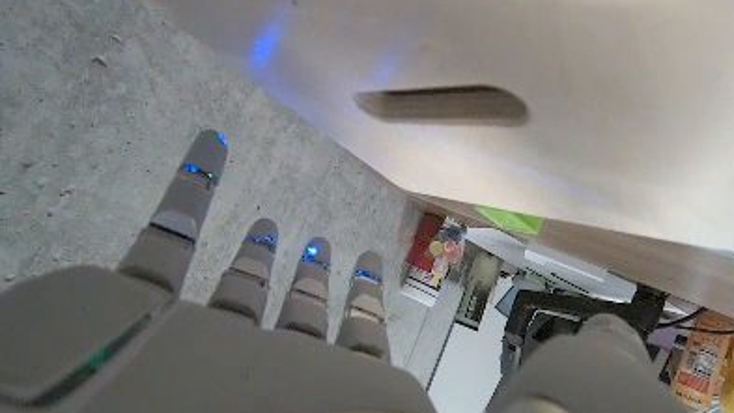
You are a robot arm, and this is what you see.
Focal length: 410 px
**Question:** Is it point (x=301, y=238) or point (x=352, y=230) that's closer to the camera?
**Answer:** point (x=301, y=238)

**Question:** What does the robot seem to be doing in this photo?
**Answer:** Reaching toward a pale slotted panel or box

**Question:** dist the slot handle @ (x=439, y=105) to point (x=725, y=199)? (Unit: mm) A rough figure will do. Leave out the unit.
**Answer:** 73

**Question:** what is the distance from camera to point (x=473, y=384) minus the distance to point (x=725, y=199)
(Unit: mm) A rough figure will do. Leave out the unit.
**Answer:** 2139

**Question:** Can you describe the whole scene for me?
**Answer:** A grey robotic hand with blue lights on its fingers reaches in from the bottom of the view, beside a pale, smooth object with a long rounded slot in it. Behind the hand is a mottled grey surface. On the right is a cluttered area with a black arm-like support, a red and white item, a bright green piece and some orange packaging.

**Question:** Please determine whether point (x=561, y=68) is closer to the camera than the slot handle @ (x=439, y=105).
**Answer:** Yes.

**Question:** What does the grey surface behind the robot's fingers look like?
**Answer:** Mottled, like concrete

